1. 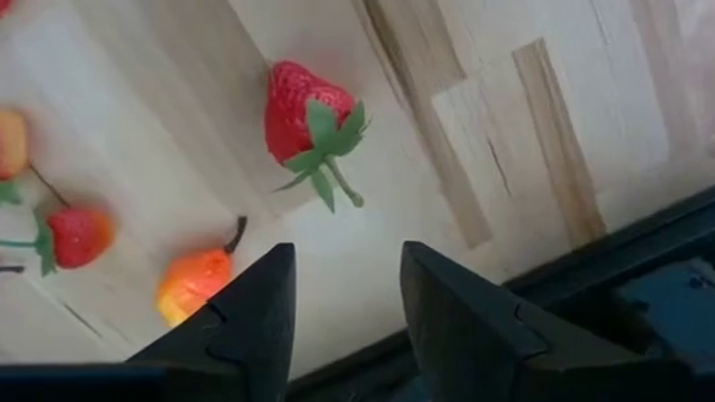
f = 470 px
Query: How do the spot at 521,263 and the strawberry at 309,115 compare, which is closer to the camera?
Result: The strawberry at 309,115
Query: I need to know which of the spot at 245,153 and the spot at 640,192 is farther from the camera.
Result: The spot at 640,192
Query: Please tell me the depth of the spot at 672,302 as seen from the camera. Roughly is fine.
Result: 7 inches
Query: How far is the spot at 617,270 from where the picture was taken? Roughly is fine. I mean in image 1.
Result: 8 inches
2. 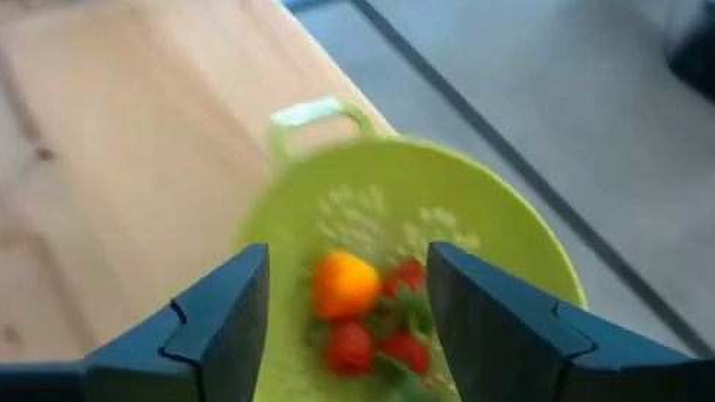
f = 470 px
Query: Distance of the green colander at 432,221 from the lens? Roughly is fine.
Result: 10 inches
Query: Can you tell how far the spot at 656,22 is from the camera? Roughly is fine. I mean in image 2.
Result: 99 inches
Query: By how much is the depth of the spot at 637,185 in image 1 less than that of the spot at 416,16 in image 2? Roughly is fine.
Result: 73 inches
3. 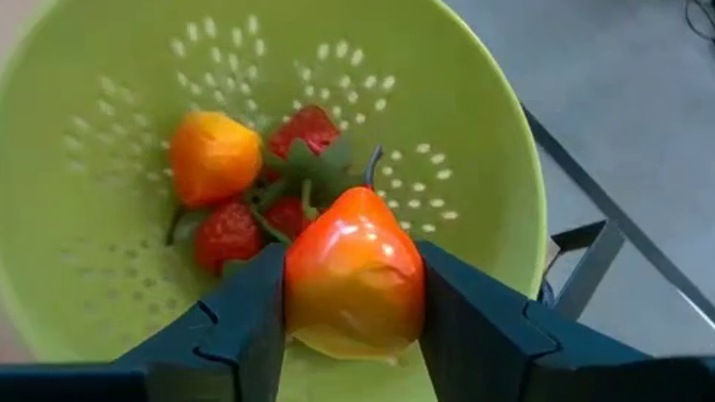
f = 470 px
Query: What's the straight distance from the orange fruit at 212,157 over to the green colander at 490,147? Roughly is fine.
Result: 4 inches
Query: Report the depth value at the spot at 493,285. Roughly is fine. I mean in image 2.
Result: 3 inches
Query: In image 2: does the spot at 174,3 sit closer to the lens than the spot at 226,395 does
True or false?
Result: False
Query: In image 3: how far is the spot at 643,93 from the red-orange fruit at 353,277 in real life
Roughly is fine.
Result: 88 inches
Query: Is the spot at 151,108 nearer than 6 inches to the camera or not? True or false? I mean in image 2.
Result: False
